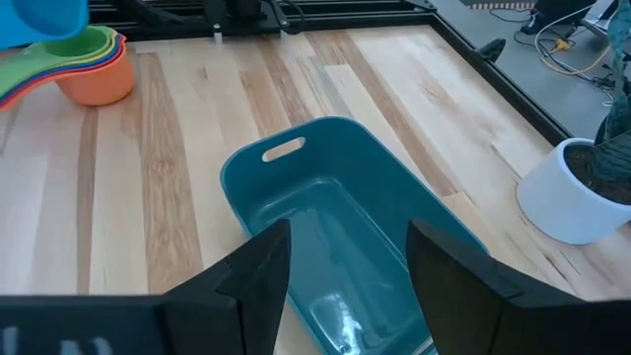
> Would the light blue cup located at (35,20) appear on the left or right if this photo were shown mirrored? Answer in JSON.
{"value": "right"}
> If the gripper and the light blue cup were listed in the camera's left-to-right order, would the light blue cup come last? Answer in JSON.
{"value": "no"}
